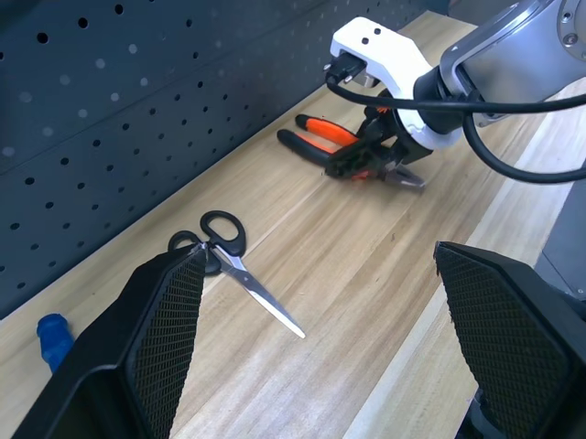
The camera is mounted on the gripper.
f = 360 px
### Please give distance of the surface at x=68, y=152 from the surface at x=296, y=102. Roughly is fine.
26 cm

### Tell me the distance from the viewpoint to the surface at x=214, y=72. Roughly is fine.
30 cm

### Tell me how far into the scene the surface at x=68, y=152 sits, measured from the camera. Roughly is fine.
24 cm

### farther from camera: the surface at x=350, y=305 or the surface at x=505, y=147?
the surface at x=505, y=147

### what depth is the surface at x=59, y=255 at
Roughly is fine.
28 cm

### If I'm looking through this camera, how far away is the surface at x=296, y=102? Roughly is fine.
42 cm

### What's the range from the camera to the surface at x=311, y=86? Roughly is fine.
43 cm

